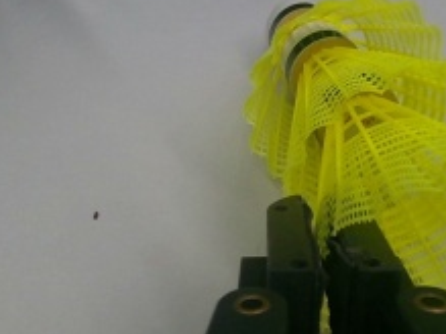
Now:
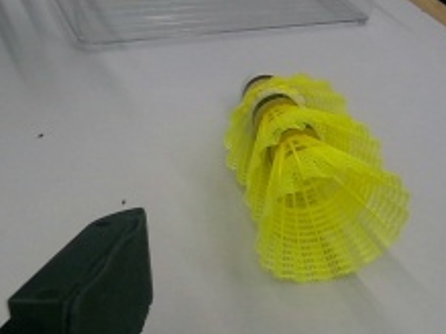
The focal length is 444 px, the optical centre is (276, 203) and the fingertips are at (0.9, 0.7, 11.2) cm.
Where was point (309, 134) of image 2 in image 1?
[382, 95]
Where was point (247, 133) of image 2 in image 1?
[279, 95]
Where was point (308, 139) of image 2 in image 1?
[381, 104]
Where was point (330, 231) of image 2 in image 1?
[417, 248]
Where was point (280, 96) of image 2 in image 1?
[327, 34]
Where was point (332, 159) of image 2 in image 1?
[429, 139]
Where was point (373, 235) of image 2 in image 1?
out of view
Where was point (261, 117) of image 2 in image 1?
[300, 69]
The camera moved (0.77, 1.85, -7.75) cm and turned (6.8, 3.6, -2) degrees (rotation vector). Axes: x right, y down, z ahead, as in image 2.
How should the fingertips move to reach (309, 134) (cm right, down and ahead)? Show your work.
Match in image 1: (382, 95)
Lens distortion: small
Without the rotation = (382, 95) rotated by (-6.8, -3.6, 2) degrees = (354, 154)
Shift in x = 354 - 309 = 45 px
Pixels from centre = 354 - 276 = 78 px
Depth = (focal length × move right - pixels from centre × move ahead) / shift = (444 × 0.77 - 78 × (-7.75)) / 45 = (341.88 - (-604.5)) / 45 = 946.38 / 45 = 21.0 cm
Right of the camera = (x - centre x) × depth / focal length = (309 - 276) × 21.0 / 444 = 1.6 cm
Down from the camera = (y - centre y) × depth / focal length = (134 - 203) × 21.0 / 444 = -3.3 cm
From the fingertips = (right, down, depth) - fingertips = (1.6, -3.3, 21.0) - (0.9, 0.7, 11.2) = (0.7, -4.0, 9.8) cm
Between the fingers? no
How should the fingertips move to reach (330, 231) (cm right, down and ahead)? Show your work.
Match in image 1: (417, 248)
Lens distortion: small
Without the rotation = (417, 248) rotated by (-6.8, -3.6, 2) degrees = (387, 305)
Shift in y = 305 - 231 = 74 px
Pixels from centre = 305 - 203 = 102 px
Depth = (focal length × move down - pixels from centre × move ahead) / shift = (444 × 1.85 - 102 × (-7.75)) / 74 = (821.4 - (-790.5)) / 74 = 1611.9 / 74 = 21.8 cm
Right of the camera = (x - centre x) × depth / focal length = (330 - 276) × 21.8 / 444 = 2.7 cm
Down from the camera = (y - centre y) × depth / focal length = (231 - 203) × 21.8 / 444 = 1.4 cm
From the fingertips = (right, down, depth) - fingertips = (2.7, 1.4, 21.8) - (0.9, 0.7, 11.2) = (1.8, 0.7, 10.6) cm
Between the fingers? no
